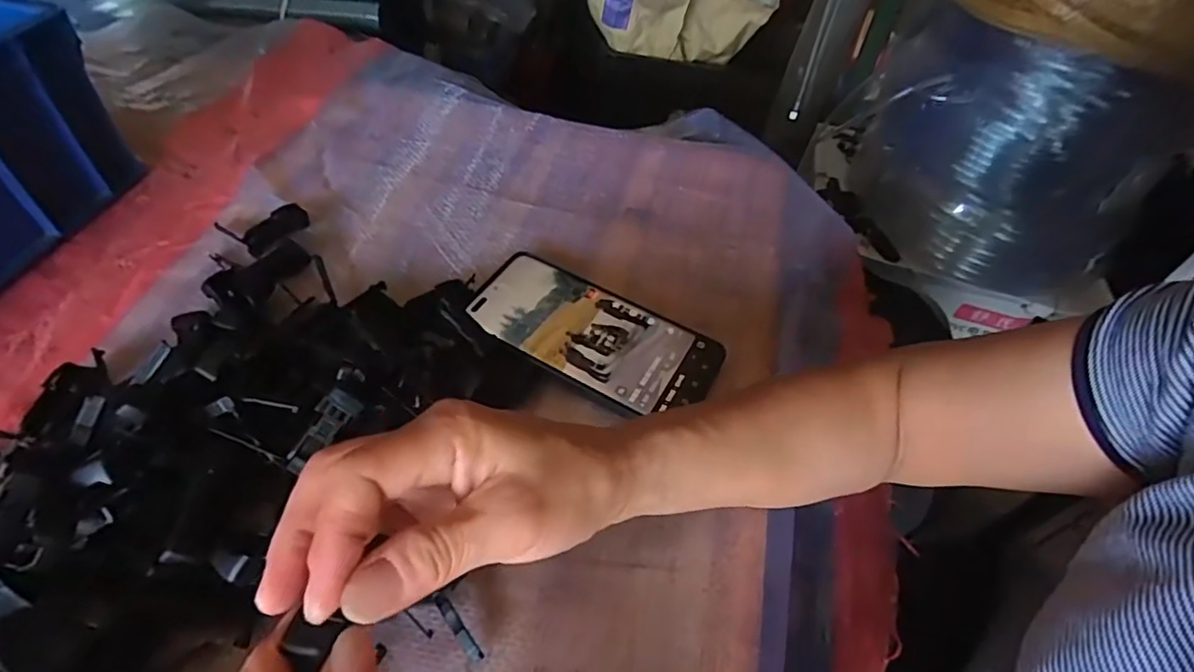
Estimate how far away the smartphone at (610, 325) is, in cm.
38.4
